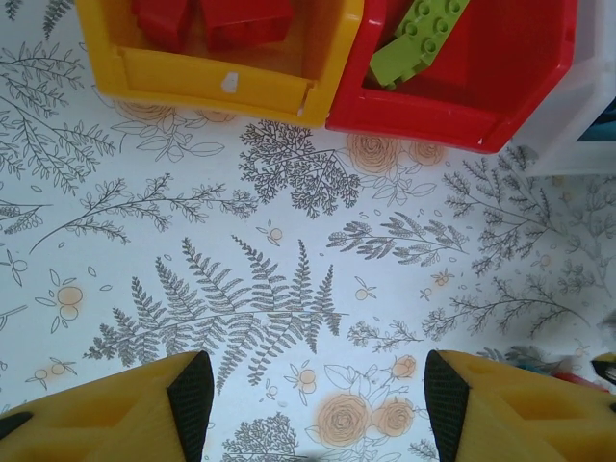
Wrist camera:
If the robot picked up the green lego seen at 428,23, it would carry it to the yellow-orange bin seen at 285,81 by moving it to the left in the frame.
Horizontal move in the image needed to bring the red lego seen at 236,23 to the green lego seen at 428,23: right.
